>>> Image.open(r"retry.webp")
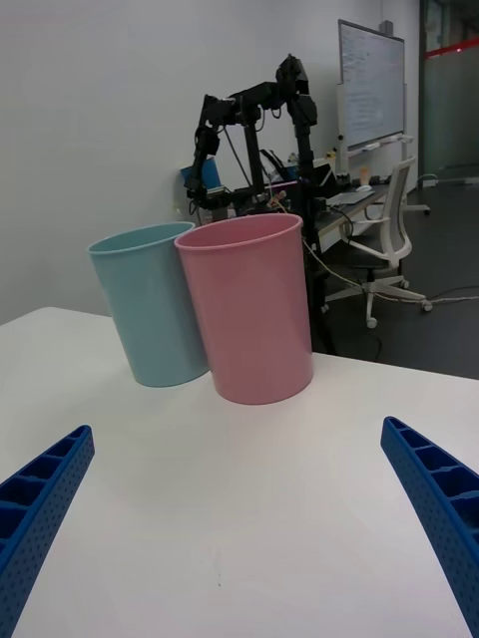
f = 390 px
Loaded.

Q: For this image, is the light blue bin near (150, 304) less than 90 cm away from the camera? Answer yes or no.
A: yes
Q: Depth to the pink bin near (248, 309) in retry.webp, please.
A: about 46.4 cm
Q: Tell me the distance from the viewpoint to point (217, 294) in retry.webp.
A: about 46.5 cm
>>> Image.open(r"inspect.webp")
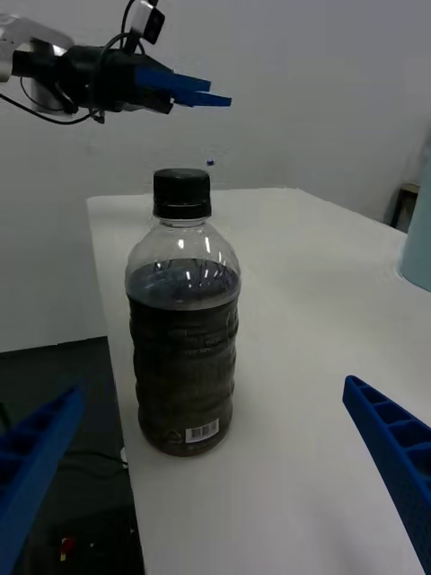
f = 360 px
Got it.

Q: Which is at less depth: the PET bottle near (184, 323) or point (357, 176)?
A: the PET bottle near (184, 323)
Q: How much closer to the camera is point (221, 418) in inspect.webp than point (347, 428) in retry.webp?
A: 21.9 cm
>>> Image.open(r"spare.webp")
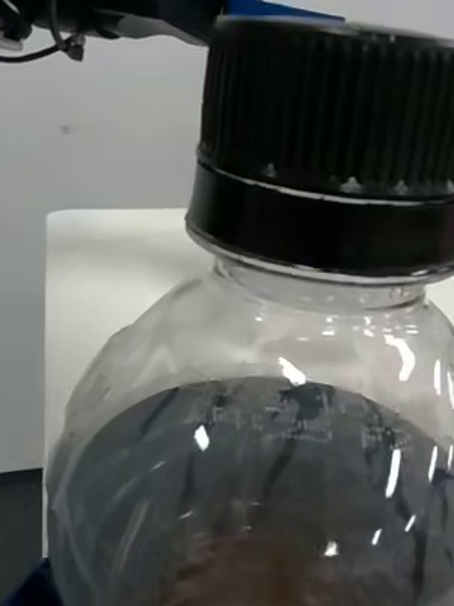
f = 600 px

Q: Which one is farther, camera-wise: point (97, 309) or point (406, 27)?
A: point (406, 27)
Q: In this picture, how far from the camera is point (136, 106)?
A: about 125.7 cm
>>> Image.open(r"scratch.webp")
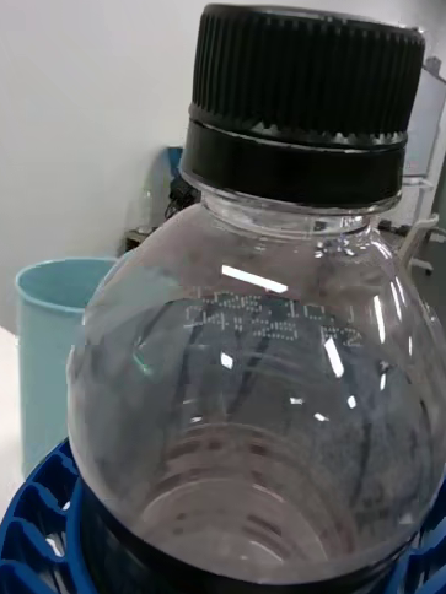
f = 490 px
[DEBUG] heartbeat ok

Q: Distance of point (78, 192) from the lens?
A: about 179.6 cm
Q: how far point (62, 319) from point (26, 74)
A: about 136.6 cm
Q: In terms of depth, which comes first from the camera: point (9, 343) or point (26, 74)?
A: point (9, 343)
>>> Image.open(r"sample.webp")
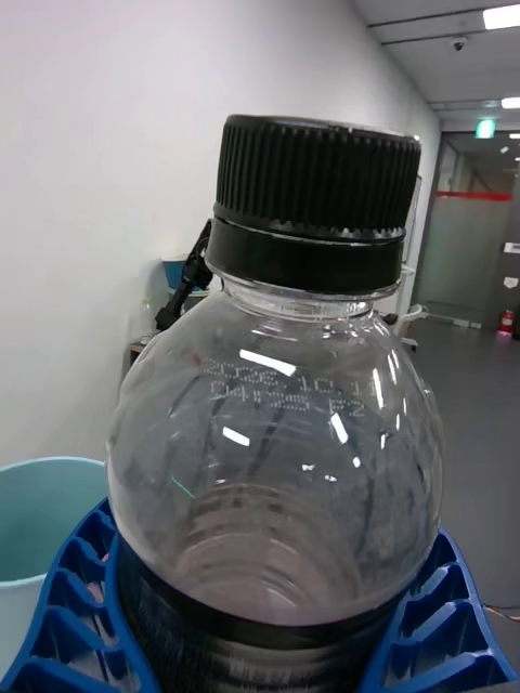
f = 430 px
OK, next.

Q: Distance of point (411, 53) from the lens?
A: about 380.0 cm
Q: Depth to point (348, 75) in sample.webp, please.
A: about 312.7 cm
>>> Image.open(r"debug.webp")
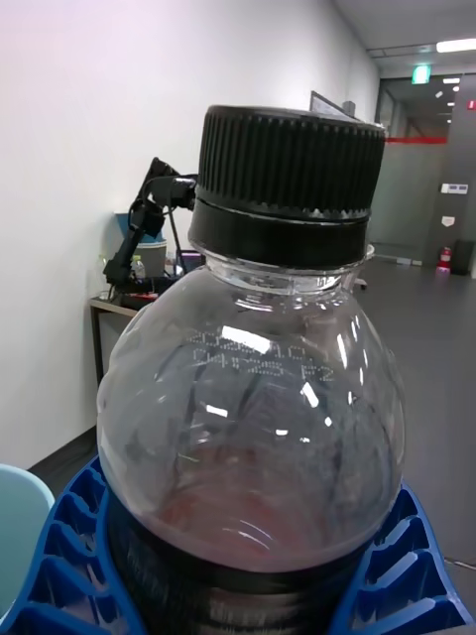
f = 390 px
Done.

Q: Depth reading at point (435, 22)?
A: about 412.1 cm
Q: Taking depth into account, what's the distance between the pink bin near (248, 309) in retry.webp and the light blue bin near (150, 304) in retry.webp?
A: about 15.9 cm
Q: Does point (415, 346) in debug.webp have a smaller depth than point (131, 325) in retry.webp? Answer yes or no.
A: no
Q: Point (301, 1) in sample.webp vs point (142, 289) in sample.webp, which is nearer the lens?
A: point (142, 289) in sample.webp
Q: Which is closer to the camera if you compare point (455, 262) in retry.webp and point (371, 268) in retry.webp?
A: point (371, 268) in retry.webp
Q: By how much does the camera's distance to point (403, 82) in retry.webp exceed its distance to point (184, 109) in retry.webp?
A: about 203.3 cm
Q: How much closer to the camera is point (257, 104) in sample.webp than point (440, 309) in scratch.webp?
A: 150.9 cm
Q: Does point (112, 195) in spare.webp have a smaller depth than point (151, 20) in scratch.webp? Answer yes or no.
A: yes
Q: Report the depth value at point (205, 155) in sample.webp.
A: about 204.0 cm
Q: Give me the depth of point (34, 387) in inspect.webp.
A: about 141.6 cm
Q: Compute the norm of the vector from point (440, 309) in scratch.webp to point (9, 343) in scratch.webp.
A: about 364.1 cm
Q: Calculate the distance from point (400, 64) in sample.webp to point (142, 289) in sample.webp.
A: about 370.1 cm
